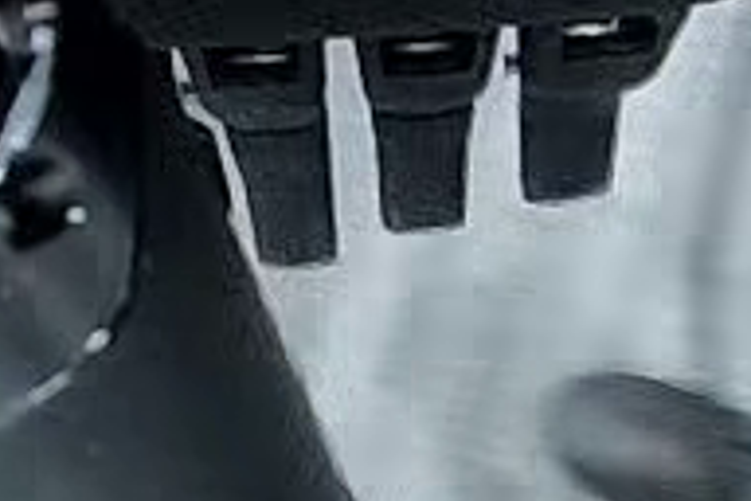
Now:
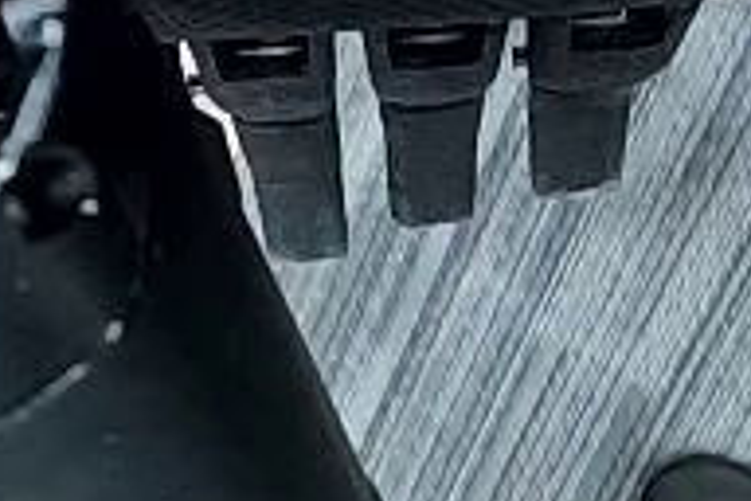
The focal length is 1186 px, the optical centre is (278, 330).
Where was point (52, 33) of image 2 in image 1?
on the gripper
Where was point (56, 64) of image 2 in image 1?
on the gripper
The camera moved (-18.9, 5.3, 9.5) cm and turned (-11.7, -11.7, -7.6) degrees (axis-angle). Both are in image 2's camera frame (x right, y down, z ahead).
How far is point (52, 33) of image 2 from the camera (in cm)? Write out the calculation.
Match in image 1: it moves with the camera, so can't triangulate
Estimated depth ≈ 6.2 cm
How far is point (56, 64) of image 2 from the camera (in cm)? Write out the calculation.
Match in image 1: it moves with the camera, so can't triangulate
Estimated depth ≈ 6.1 cm
